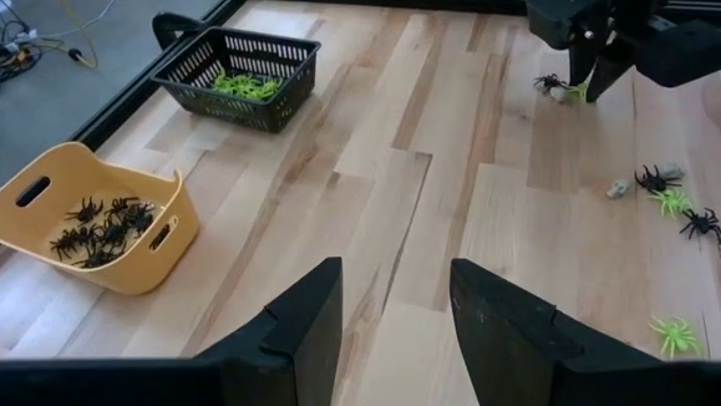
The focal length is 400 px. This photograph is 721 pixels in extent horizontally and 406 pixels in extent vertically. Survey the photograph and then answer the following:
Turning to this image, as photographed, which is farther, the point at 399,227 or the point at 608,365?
the point at 399,227

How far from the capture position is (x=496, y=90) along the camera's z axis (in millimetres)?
439

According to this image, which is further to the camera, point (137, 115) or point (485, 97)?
point (137, 115)

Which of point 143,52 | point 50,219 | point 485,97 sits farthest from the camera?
point 143,52

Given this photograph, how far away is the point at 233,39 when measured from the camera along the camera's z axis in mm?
479

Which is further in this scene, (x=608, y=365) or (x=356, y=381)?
(x=356, y=381)

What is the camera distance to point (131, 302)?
0.320 m

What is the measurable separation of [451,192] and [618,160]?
0.155 m

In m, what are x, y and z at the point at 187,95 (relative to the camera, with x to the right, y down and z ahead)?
(-0.184, -0.114, 0.427)

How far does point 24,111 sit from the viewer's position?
6.585ft

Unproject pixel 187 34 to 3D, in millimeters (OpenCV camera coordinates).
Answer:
(-238, -232, 552)

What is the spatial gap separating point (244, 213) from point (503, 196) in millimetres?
230

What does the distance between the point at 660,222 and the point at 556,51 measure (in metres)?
0.248

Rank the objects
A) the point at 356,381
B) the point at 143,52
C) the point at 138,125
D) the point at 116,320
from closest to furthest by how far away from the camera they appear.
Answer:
the point at 356,381, the point at 116,320, the point at 138,125, the point at 143,52

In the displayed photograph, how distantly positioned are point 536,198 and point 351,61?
0.930ft

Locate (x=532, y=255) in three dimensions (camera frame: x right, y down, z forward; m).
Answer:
(0.133, 0.041, 0.310)

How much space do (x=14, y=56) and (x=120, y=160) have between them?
8.836ft

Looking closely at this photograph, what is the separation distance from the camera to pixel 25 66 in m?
2.283

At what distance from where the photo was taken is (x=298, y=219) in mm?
356

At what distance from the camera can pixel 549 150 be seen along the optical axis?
37.8 cm

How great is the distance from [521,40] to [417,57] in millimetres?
129

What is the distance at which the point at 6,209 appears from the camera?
33.1 cm

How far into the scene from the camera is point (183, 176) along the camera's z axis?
1.329ft
